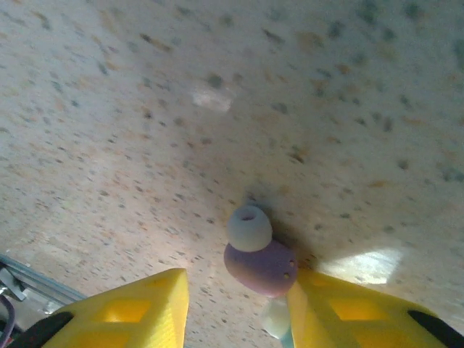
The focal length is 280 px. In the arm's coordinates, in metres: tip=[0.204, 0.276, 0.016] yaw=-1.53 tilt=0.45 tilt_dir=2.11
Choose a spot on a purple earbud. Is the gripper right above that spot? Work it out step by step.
Purple earbud: pixel (259, 267)
Where the gripper would land: (245, 263)
Error right in the image ~ 0.009 m
Error up in the image ~ 0.019 m
Image right, in the arm's axes = (cos(yaw), sin(yaw)) = (cos(-1.53), sin(-1.53)) = (0.041, -0.999)
Image up, in the arm's axes = (-sin(yaw), cos(yaw)) = (0.999, 0.041)
Move = error right * image right + error up * image up = 0.009 * (0.041, -0.999) + 0.019 * (0.999, 0.041) = (0.019, -0.008) m
Target = tip + move = (0.204, 0.276) + (0.019, -0.008) = (0.223, 0.268) m
Distance to move = sqrt(0.019**2 + (-0.008)**2) = 0.021 m
Lined up (within 0.02 m)? 0.021 >= 0.02, so no
